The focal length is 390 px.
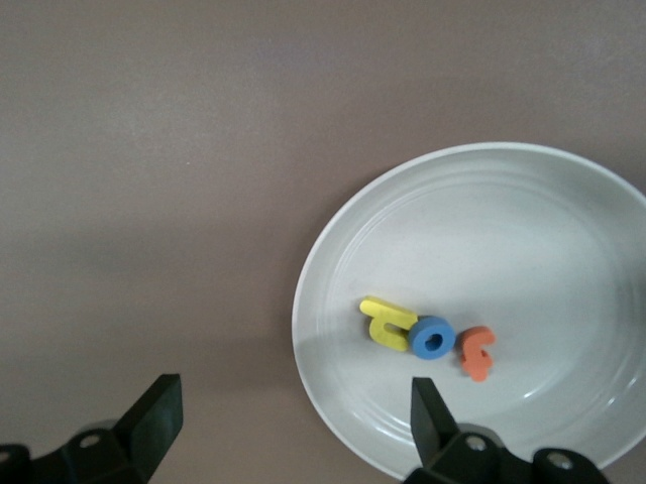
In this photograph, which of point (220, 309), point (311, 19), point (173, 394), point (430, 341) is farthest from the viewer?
point (220, 309)

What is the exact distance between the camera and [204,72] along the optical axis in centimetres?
21.3

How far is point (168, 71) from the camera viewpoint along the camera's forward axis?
8.49 inches

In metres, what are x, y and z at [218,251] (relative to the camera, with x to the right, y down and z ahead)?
(-0.064, 0.005, 0.235)

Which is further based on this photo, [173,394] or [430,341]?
[430,341]

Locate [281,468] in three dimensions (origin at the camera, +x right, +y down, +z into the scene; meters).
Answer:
(-0.030, 0.154, 0.265)

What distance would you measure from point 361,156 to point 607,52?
0.126 m

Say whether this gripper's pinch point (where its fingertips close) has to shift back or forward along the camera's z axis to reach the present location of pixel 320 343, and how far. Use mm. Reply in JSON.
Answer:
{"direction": "forward", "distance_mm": 62}

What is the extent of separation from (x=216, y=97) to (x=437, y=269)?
155 millimetres

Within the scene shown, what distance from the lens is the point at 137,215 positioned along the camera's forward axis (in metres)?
0.237

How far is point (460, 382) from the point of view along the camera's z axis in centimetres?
23.0

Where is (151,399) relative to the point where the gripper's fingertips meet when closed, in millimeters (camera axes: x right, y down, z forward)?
(-46, -8, -36)

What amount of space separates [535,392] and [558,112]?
0.156 meters

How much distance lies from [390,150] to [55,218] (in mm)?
212

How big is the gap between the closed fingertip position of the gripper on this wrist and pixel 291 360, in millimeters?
83

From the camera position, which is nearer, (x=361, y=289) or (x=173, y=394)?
(x=173, y=394)

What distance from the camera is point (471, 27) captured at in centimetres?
19.1

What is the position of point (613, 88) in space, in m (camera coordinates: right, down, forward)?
(0.141, -0.076, 0.189)

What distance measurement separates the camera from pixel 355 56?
7.91 inches

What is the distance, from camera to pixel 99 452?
101mm

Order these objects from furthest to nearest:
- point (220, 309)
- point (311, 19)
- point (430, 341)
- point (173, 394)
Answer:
1. point (220, 309)
2. point (430, 341)
3. point (311, 19)
4. point (173, 394)

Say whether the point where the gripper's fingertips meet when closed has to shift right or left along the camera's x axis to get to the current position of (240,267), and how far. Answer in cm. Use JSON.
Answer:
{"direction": "left", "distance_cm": 4.0}

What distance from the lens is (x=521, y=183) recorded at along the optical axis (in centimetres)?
19.5

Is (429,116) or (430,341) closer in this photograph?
(429,116)

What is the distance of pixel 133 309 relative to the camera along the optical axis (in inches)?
9.94

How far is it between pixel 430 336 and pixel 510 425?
7.4 cm

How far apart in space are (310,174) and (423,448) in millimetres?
145
